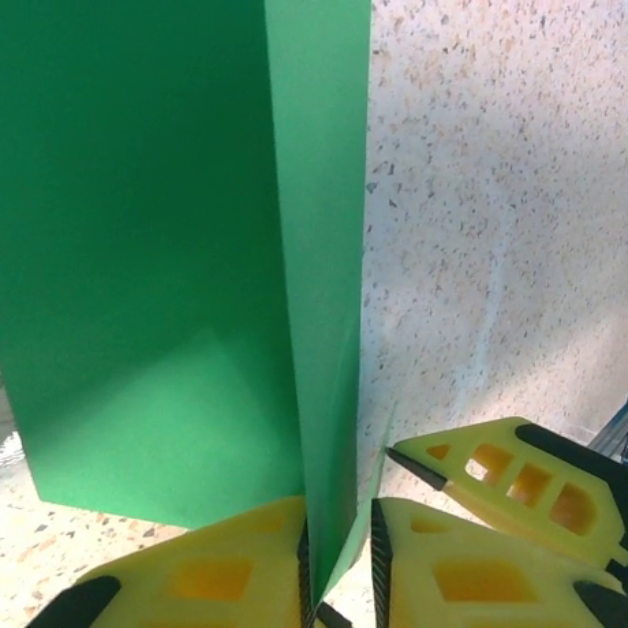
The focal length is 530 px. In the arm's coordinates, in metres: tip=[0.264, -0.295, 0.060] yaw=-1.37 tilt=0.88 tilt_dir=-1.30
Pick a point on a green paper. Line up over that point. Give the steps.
Green paper: at (152, 163)
Spot straight below the gripper: (192, 426)
Offset right in the picture ≈ -0.001 m
Offset up in the picture ≈ 0.057 m
Picture right, in the arm's axes = (cos(yaw), sin(yaw)) = (cos(-1.37), sin(-1.37)) = (0.199, -0.980)
Picture up, in the arm's axes = (-sin(yaw), cos(yaw)) = (0.980, 0.199)
Move = offset right · picture right + offset up · picture up = -0.001 · (0.199, -0.980) + 0.057 · (0.980, 0.199) = (0.056, 0.012) m
Goal = tip + move = (0.264, -0.295) + (0.056, 0.012) = (0.320, -0.283) m
Distance to move = √(0.056² + 0.012²) = 0.057 m
Already lined up (within 0.02 m)? 0.057 ≥ 0.02, so no
